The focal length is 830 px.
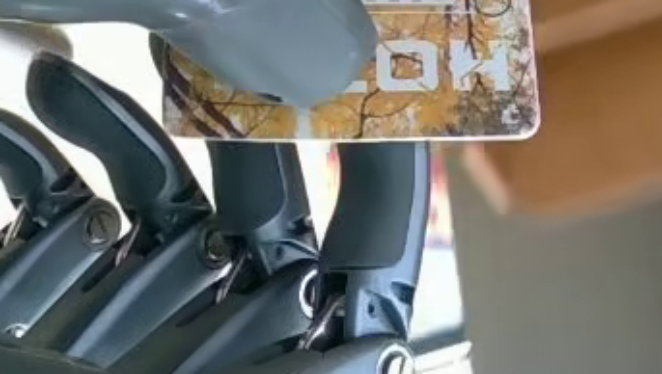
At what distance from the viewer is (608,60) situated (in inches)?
8.37

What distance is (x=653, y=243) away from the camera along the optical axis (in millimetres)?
310

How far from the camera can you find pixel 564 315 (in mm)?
322

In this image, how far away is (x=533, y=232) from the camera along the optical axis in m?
0.341
